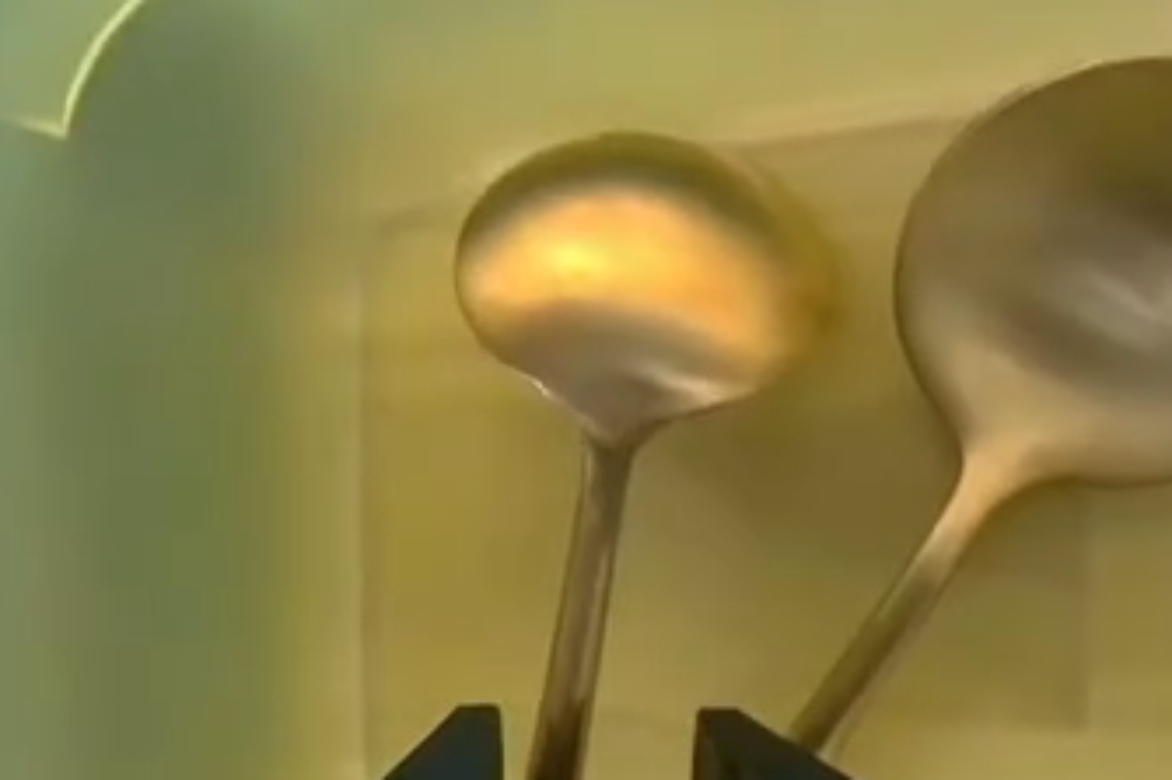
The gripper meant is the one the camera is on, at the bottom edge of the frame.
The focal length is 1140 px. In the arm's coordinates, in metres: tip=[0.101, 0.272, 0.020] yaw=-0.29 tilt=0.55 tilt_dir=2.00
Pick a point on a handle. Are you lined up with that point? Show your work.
Handle: pixel (582, 610)
Going straight down, the gripper lands at: (662, 729)
Gap right in the image ≈ -0.008 m
Gap up in the image ≈ 0.014 m
Image right, in the arm's axes = (cos(yaw), sin(yaw)) = (cos(-0.29), sin(-0.29)) = (0.958, -0.286)
Image up, in the arm's axes = (-sin(yaw), cos(yaw)) = (0.286, 0.958)
Move = gap right × image right + gap up × image up = -0.008 × (0.958, -0.286) + 0.014 × (0.286, 0.958) = (-0.004, 0.016) m
New position = tip + move = (0.101, 0.272) + (-0.004, 0.016) = (0.097, 0.288) m
Length of the move = √((-0.004)² + 0.016²) = 0.016 m
Lined up (within 0.02 m)? 0.016 < 0.02, so yes
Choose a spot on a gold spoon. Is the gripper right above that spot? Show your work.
Gold spoon: pixel (1142, 225)
Going straight down, the gripper lands at: (662, 729)
Gap right in the image ≈ 0.048 m
Gap up in the image ≈ 0.047 m
Image right, in the arm's axes = (cos(yaw), sin(yaw)) = (cos(-0.29), sin(-0.29)) = (0.958, -0.286)
Image up, in the arm's axes = (-sin(yaw), cos(yaw)) = (0.286, 0.958)
Move = gap right × image right + gap up × image up = 0.048 × (0.958, -0.286) + 0.047 × (0.286, 0.958) = (0.059, 0.031) m
New position = tip + move = (0.101, 0.272) + (0.059, 0.031) = (0.160, 0.303) m
Length of the move = √(0.059² + 0.031²) = 0.067 m
Lined up (within 0.02 m)? 0.067 ≥ 0.02, so no
